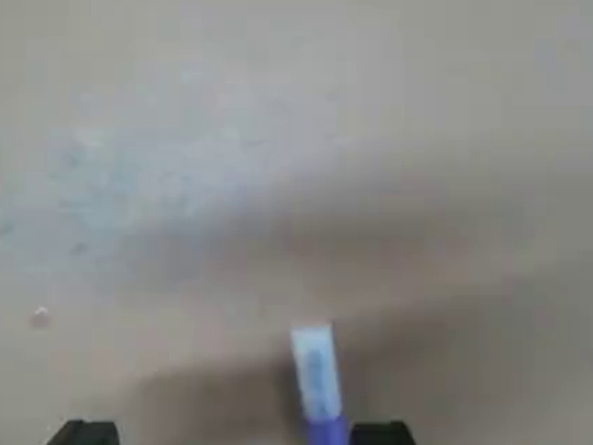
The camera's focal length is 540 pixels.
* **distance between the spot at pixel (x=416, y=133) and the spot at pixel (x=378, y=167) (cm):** 2
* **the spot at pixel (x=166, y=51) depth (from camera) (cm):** 21
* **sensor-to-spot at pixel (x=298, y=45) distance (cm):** 21
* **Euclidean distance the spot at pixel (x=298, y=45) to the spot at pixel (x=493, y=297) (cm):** 12
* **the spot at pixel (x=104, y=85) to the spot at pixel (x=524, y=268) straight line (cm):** 18
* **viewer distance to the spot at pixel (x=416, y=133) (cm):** 21
